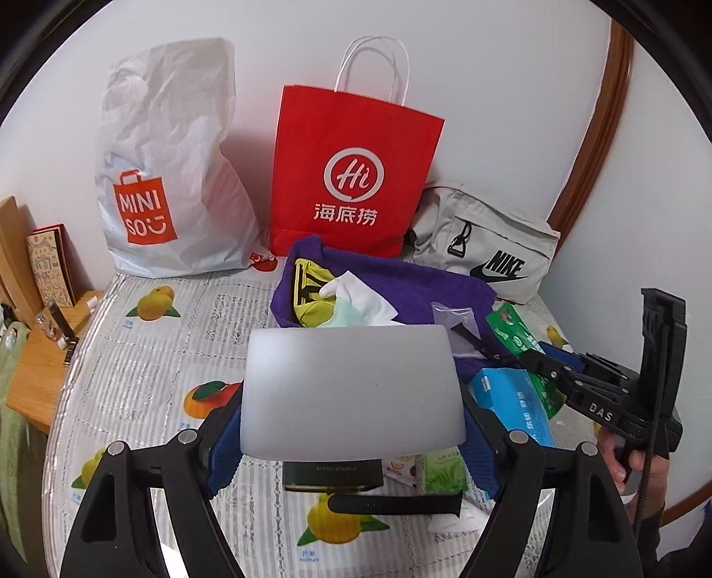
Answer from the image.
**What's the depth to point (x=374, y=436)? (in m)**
0.082 metres

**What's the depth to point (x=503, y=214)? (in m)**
0.421 metres

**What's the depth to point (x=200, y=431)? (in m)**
0.071 metres

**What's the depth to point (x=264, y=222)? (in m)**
0.479 metres

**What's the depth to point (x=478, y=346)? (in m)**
0.384 metres

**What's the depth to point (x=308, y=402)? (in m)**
0.086 metres

